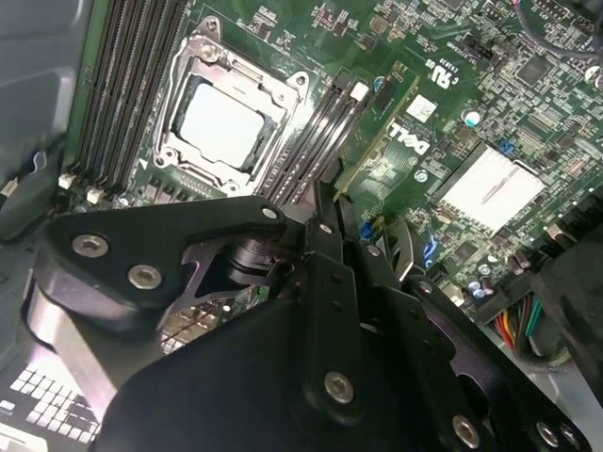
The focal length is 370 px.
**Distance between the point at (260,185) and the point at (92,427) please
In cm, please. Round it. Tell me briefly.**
The 3D distance between the point at (260,185) and the point at (92,427) comes to 18 cm.

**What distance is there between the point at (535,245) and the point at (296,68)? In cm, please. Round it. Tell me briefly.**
Measured in 3D, the distance from the point at (535,245) to the point at (296,68) is 19 cm.

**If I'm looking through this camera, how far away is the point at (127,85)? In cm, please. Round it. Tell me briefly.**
Relative to the camera, the point at (127,85) sits at a depth of 22 cm.

